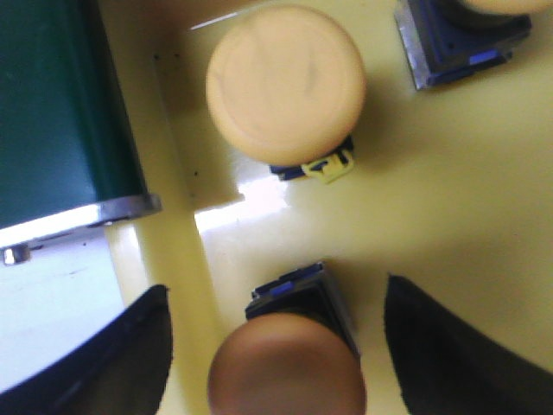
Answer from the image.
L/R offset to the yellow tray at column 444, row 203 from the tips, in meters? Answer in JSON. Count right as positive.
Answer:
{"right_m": 0.064}
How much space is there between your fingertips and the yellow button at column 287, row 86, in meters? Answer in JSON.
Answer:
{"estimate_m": 0.060}
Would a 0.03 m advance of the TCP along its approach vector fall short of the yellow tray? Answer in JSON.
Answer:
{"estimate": true}
